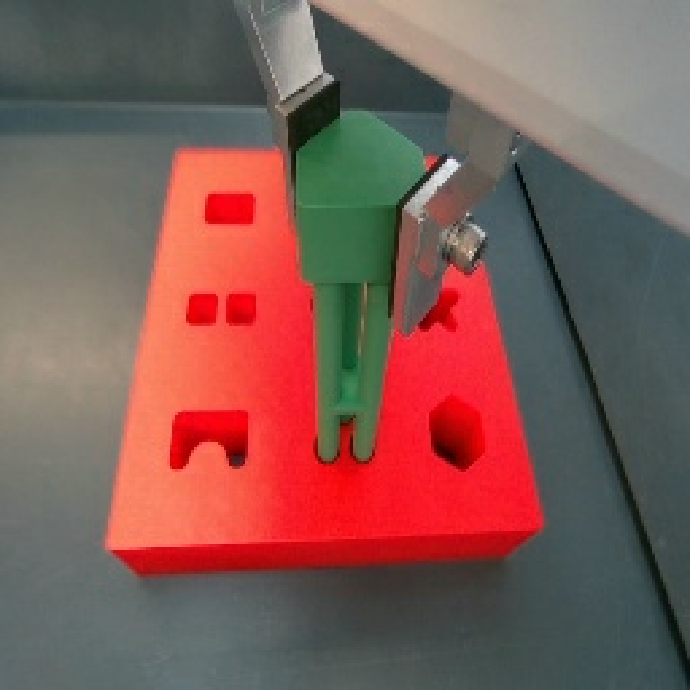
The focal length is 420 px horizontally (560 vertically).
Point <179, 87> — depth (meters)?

That's 0.419 meters.

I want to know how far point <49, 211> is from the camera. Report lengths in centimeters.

The depth is 35.7 centimeters.

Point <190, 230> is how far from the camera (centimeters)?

It's roughly 29.3 centimeters from the lens.

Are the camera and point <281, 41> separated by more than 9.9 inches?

Nope.

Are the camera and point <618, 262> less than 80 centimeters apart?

Yep.

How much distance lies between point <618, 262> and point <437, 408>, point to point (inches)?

About 7.4 inches.

